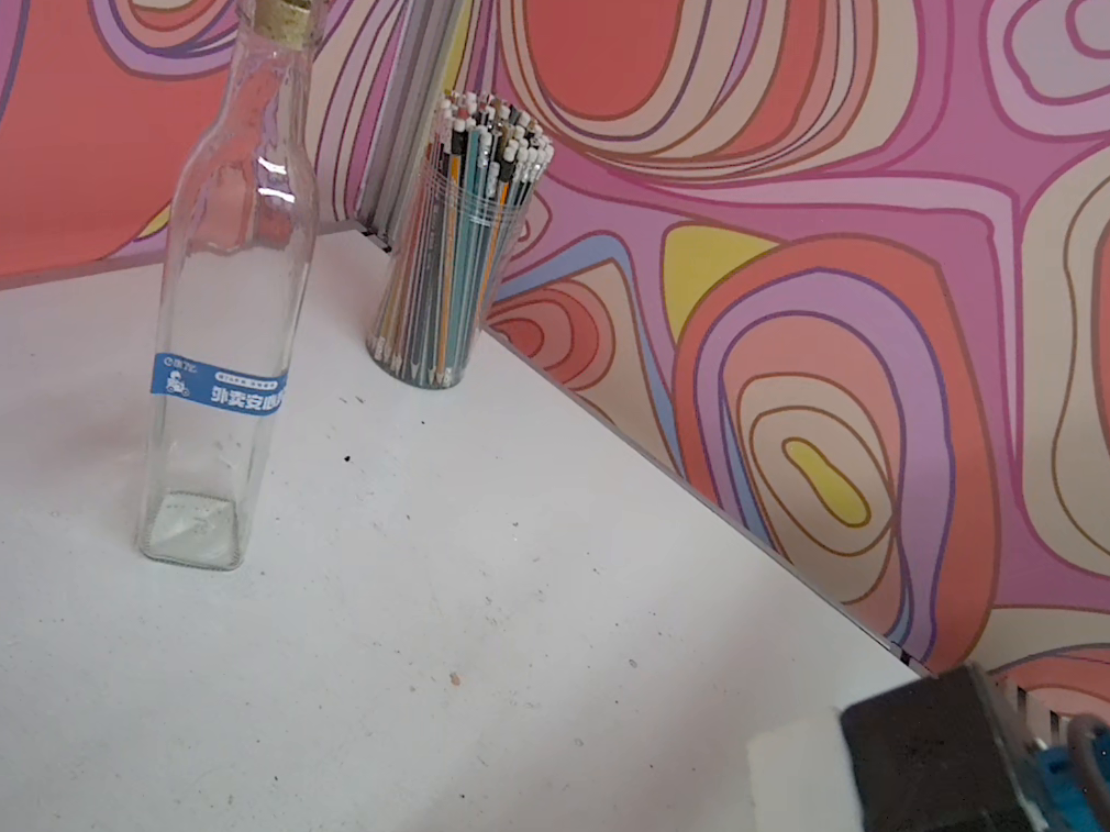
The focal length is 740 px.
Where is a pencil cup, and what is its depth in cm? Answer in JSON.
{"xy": [464, 221], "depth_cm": 50.8}
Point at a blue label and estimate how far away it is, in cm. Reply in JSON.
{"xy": [192, 380], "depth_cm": 31.4}
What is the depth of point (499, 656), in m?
0.430
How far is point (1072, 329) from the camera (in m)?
0.516
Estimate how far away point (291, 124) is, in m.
0.277
